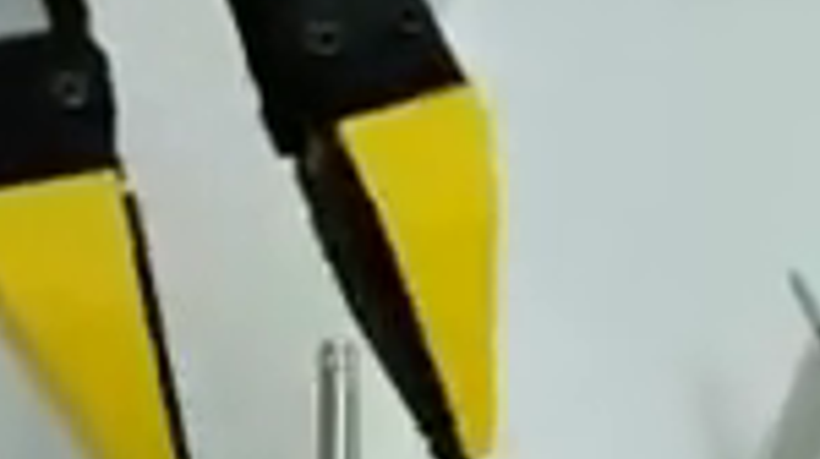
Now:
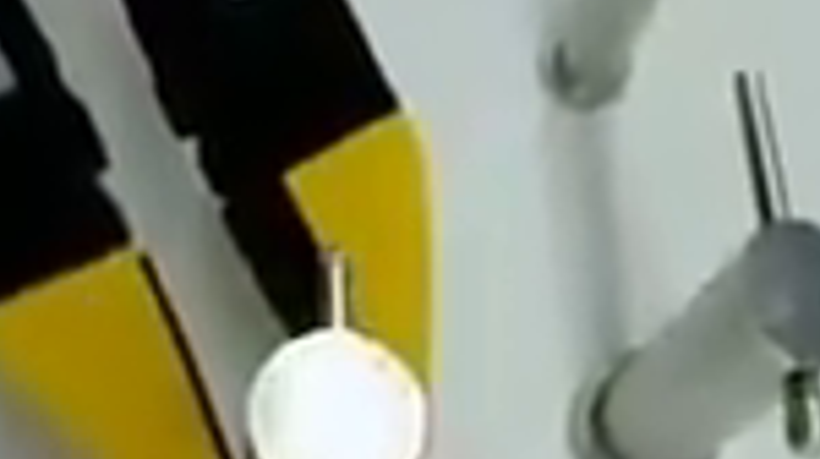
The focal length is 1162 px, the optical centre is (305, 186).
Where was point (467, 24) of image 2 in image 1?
out of view
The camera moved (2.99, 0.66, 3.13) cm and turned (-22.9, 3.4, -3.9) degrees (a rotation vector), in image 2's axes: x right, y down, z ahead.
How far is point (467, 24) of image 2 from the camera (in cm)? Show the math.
In image 1: out of view, so can't triangulate
Depth by eye ≈ 22.5 cm
